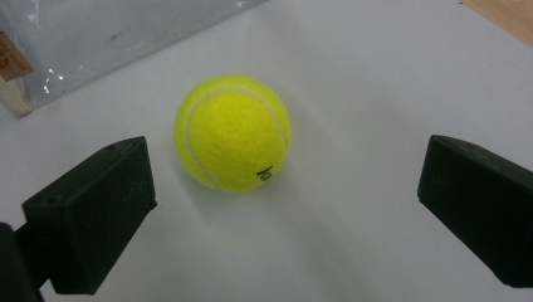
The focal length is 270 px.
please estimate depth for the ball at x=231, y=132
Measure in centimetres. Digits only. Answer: 13.1
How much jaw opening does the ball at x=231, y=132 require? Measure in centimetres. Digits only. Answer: 6.3
